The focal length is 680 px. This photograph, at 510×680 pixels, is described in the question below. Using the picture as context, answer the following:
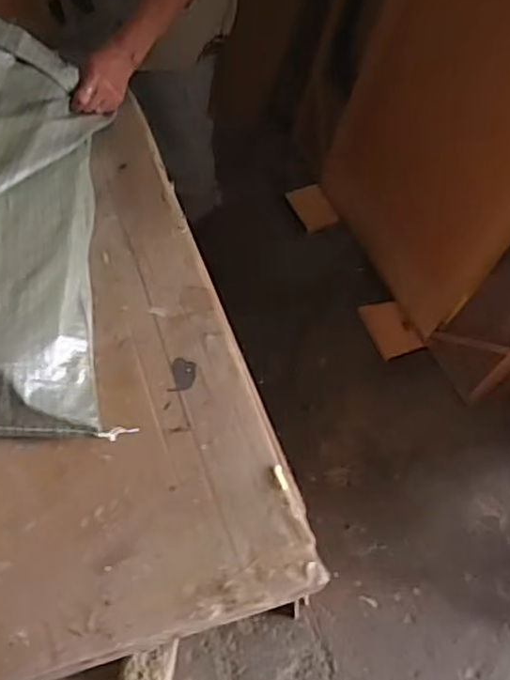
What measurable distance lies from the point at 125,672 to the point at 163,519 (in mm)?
719

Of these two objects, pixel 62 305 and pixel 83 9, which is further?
pixel 83 9

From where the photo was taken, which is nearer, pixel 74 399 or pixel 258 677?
pixel 74 399

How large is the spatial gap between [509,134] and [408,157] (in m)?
0.288

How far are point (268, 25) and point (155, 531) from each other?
1.595 metres

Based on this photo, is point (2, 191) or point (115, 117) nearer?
point (2, 191)

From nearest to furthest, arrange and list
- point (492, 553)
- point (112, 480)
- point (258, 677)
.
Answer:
1. point (112, 480)
2. point (258, 677)
3. point (492, 553)

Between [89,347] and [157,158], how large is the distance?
1.239 feet

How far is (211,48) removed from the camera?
4.299 feet

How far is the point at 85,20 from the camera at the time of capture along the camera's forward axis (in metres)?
1.205

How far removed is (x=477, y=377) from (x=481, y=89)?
0.632 meters

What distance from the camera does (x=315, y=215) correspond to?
78.73 inches

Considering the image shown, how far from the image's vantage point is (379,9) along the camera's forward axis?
5.612ft

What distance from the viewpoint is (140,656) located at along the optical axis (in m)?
1.275

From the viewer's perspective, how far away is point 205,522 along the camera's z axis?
739 millimetres

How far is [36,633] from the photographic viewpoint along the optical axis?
653mm

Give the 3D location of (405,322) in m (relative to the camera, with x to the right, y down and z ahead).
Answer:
(0.386, -0.037, 1.826)

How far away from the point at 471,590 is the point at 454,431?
1.238 ft

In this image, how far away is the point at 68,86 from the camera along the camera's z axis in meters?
1.029

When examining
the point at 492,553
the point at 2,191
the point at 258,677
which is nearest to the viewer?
the point at 2,191

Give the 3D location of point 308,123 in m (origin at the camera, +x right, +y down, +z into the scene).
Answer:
(0.140, -0.590, 1.971)

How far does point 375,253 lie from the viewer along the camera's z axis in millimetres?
1883

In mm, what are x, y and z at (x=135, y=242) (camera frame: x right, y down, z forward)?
(-168, -131, 951)
